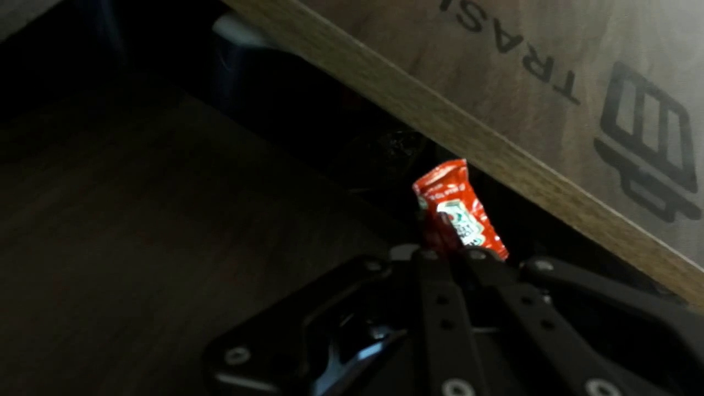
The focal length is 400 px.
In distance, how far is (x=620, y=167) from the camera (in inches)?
6.51

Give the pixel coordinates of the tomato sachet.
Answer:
(468, 220)

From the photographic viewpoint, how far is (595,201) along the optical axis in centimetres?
15.3

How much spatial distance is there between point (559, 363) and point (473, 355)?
1.5 centimetres

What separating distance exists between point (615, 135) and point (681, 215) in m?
0.04

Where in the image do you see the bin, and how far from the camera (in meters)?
(418, 102), 0.147 meters

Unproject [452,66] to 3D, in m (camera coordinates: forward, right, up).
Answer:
(0.152, 0.037, 0.050)

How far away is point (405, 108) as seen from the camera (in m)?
0.15

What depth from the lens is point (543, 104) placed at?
163mm

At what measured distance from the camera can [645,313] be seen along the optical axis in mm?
98

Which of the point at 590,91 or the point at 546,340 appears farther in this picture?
the point at 590,91

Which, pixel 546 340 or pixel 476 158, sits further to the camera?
pixel 476 158

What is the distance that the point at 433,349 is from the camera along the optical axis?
0.08 metres

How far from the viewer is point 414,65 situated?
0.14 metres

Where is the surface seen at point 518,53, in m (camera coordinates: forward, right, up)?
(0.169, 0.069, 0.061)

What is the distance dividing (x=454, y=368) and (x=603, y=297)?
2.22 inches

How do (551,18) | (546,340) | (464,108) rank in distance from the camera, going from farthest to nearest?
1. (551,18)
2. (464,108)
3. (546,340)

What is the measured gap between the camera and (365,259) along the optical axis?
120 mm

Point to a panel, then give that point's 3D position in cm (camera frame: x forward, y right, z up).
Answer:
(555, 126), at (16.0, 8.0, 2.9)

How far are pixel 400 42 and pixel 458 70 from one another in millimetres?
25
